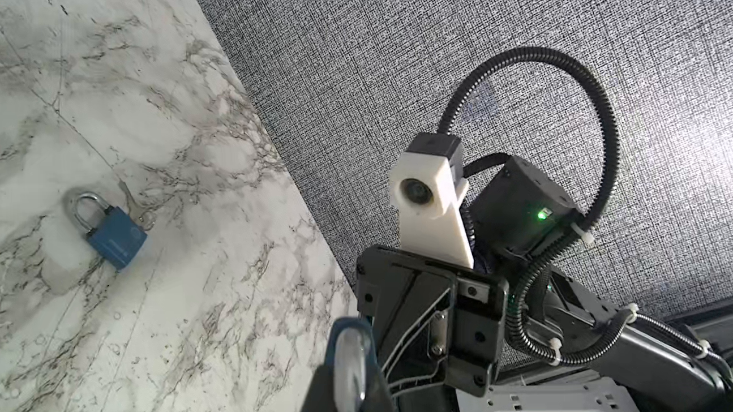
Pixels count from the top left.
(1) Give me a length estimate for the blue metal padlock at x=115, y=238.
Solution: around 2.5 inches
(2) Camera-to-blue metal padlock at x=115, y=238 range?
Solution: around 11.7 inches
